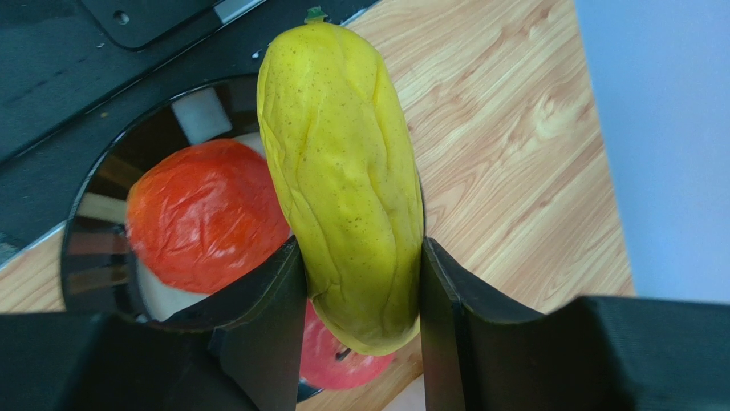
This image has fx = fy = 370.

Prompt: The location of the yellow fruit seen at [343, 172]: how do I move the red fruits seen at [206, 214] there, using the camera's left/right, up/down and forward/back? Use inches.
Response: 2.4 inches to the right, 0.5 inches up, 1.9 inches back.

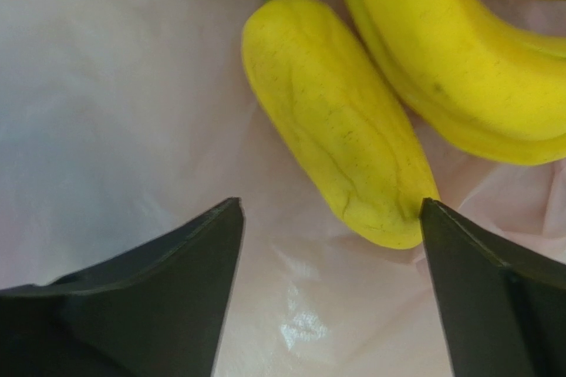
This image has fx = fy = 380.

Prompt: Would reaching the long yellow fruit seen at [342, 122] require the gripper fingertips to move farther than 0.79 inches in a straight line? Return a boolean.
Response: True

